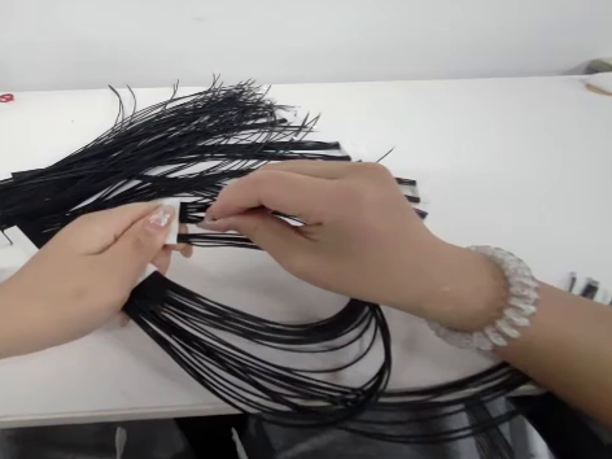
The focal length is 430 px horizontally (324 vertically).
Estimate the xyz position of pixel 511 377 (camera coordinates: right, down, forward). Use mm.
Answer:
(90, 90, 263)

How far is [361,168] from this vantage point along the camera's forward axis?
192mm

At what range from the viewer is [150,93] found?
0.43 metres

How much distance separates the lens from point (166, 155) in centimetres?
32.5

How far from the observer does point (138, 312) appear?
0.21 meters

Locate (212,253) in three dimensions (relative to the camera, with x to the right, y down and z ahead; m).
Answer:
(-0.060, 0.022, 0.281)

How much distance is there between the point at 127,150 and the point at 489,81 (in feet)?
1.43

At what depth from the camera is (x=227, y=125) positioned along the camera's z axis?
0.38 m

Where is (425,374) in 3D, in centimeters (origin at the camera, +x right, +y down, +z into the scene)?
(5.2, 9.1, 25.7)

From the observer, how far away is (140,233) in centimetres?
19.9

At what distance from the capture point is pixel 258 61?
1.27 m

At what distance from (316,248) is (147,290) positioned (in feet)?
0.28

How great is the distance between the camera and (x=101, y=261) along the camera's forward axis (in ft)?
0.59

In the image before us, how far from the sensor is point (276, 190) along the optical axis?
6.94 inches
